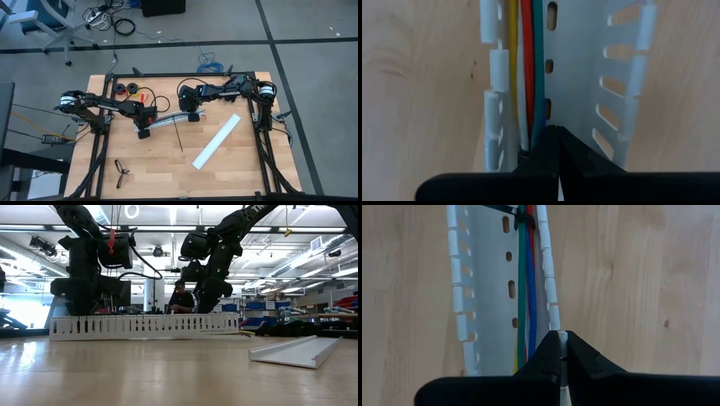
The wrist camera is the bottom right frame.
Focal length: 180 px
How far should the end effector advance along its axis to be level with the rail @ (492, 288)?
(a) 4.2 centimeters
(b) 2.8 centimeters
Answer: (a) 4.2 centimeters
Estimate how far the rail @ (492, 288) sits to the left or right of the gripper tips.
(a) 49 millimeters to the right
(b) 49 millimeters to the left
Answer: (b) 49 millimeters to the left
